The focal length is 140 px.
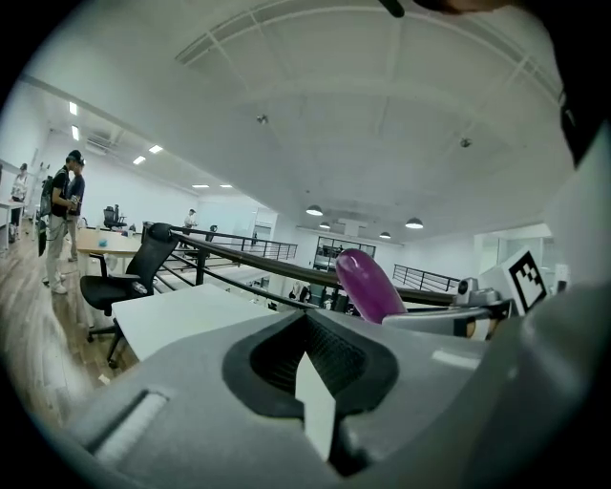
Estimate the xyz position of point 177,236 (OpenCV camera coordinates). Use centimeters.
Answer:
(-112.4, -6.9, 101.0)

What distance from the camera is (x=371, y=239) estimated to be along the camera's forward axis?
7.291 metres

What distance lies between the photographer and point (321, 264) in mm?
7595

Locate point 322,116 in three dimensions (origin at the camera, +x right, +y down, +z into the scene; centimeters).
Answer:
(27.0, -214.1, 194.7)

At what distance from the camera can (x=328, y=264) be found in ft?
24.805

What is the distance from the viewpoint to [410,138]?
1817 mm

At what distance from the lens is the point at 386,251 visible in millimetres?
7128

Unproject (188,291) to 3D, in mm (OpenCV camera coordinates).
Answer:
(-684, 277, 681)

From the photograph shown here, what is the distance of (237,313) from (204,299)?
0.222 m

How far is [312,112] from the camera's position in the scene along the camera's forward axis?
6.170ft

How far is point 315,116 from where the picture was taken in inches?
76.76

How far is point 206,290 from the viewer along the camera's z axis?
0.772m

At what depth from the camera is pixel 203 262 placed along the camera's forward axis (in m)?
1.024
